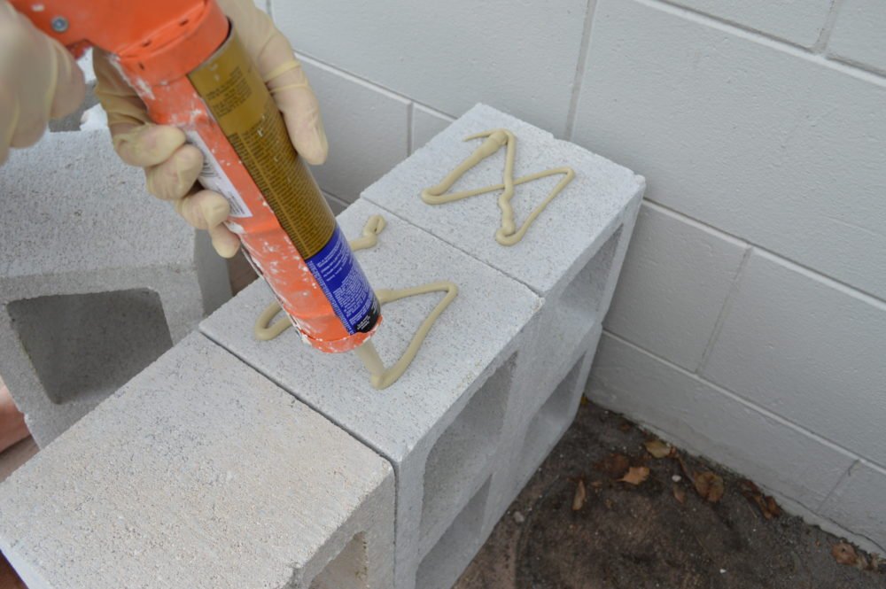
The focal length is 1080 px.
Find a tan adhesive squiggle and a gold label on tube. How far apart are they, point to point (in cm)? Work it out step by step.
Tan adhesive squiggle: at (384, 296), depth ≈ 76.9 cm
Gold label on tube: at (264, 144), depth ≈ 59.2 cm
Offset in the image plane ≈ 10.1 cm
Depth offset = 76.9 - 59.2 = 17.7 cm
Distance = √(offset in the image plane² + depth offset²) = √(10.1² + 17.7²) = 20.4 cm
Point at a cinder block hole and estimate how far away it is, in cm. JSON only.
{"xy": [464, 449], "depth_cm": 85.2}
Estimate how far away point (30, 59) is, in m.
0.521
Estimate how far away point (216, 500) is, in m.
0.668
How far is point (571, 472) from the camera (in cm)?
105.6
